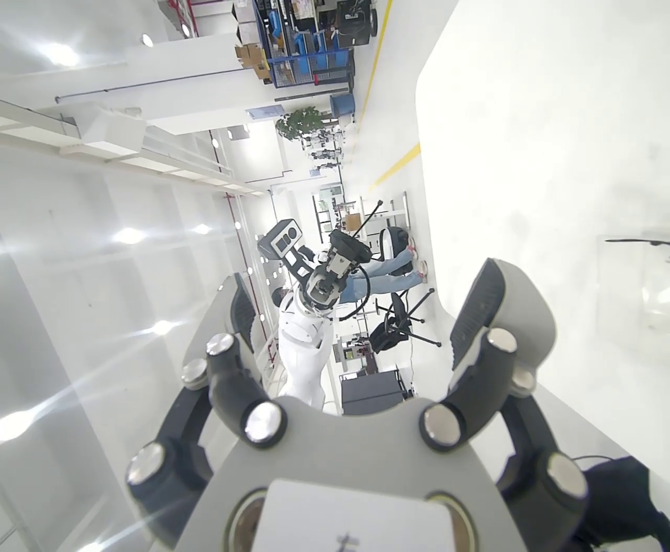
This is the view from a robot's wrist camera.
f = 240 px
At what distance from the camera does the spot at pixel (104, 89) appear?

~3.99 m

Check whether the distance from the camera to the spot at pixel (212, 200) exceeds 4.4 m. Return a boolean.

true

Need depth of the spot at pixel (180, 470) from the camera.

~0.06 m

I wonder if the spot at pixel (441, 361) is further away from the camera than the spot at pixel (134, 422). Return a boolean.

false

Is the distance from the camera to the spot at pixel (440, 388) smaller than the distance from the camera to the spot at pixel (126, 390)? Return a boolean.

true

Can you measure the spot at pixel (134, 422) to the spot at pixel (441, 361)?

~4.49 m

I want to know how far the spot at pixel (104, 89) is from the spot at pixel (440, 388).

~7.08 m

